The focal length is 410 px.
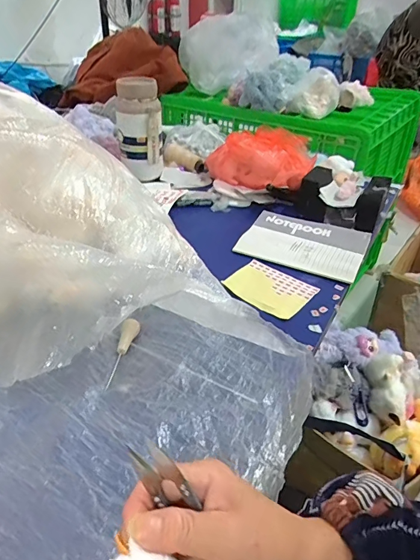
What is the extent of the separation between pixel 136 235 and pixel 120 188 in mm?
72

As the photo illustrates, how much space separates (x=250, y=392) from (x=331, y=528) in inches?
7.46

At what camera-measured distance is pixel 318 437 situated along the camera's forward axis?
744 millimetres

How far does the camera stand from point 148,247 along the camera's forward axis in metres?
0.495

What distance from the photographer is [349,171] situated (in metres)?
0.881

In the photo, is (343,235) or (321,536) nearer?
(321,536)

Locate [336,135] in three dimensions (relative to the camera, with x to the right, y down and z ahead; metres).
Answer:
(0.296, -0.337, 0.959)

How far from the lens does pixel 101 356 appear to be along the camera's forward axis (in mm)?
474

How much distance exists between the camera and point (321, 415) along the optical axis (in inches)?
30.89

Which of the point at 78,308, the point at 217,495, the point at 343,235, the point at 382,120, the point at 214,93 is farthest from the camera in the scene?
the point at 214,93

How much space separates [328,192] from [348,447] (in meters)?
0.468

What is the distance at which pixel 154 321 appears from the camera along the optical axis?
1.709 feet

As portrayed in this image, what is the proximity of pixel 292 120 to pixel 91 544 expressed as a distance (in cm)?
97.7

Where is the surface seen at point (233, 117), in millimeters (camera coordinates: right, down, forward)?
(62, -437, 1101)

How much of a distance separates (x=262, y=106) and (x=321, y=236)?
1.623ft

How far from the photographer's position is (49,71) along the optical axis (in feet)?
7.954

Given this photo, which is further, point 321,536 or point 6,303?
point 6,303

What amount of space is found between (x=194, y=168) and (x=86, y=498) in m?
0.755

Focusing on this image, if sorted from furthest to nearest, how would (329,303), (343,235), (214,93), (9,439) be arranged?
(214,93), (343,235), (329,303), (9,439)

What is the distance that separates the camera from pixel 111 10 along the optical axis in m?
1.844

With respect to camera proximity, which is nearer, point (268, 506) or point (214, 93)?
point (268, 506)

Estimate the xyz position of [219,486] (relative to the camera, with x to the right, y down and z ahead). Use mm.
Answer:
(6, 125, 249)

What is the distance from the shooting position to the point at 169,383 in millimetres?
446
